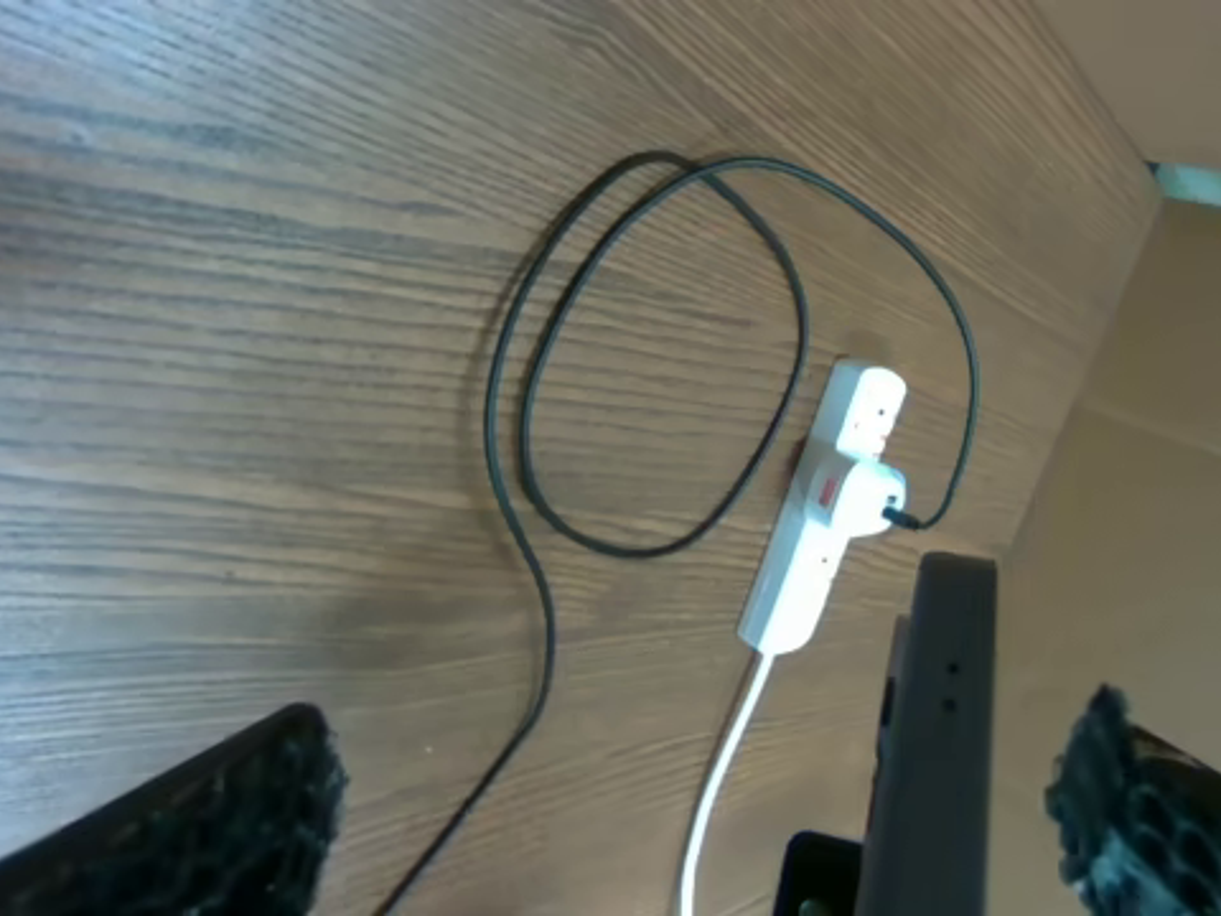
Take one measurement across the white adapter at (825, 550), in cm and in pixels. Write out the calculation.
Real span: about 20.6 cm
Opposite edges: (789, 650), (891, 373)
Span in the image = sqrt((891 - 789)^2 + (650 - 373)^2) = 295 px
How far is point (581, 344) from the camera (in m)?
0.397
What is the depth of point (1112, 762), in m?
0.087
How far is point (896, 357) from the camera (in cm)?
58.6
